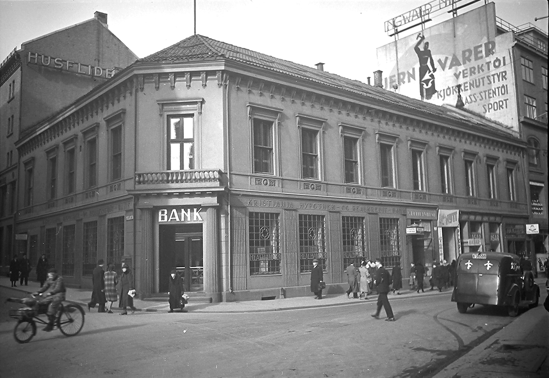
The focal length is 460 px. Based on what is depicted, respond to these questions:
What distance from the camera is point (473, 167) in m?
31.8

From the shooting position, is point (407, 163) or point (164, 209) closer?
point (164, 209)

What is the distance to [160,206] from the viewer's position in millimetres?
19734

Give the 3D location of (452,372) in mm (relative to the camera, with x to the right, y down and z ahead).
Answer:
(3082, 3181, 7965)

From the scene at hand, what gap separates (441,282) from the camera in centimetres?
2483

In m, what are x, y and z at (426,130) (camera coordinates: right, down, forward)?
(9.80, -3.78, 29.77)

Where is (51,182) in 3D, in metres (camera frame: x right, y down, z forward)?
(-7.82, -0.23, 16.19)

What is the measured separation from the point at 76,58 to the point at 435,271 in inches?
808

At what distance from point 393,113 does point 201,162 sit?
13106mm

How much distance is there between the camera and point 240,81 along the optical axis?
69.1 feet

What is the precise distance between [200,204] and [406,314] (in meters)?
9.39

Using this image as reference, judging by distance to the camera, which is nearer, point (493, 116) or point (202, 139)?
point (202, 139)

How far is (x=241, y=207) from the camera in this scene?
2052 cm

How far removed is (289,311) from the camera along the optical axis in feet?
55.1

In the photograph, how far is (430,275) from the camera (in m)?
29.0

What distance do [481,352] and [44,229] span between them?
11923mm

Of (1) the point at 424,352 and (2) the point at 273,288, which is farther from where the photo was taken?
(2) the point at 273,288

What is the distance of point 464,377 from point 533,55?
10.3 meters

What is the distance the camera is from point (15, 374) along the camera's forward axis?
7758mm

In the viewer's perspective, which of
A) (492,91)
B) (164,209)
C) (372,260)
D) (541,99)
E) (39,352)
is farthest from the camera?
(492,91)

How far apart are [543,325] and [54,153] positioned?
16.2m

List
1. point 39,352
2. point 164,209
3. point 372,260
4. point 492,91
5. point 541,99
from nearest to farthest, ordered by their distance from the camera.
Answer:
point 39,352 < point 541,99 < point 164,209 < point 372,260 < point 492,91

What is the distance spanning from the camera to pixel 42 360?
332 inches
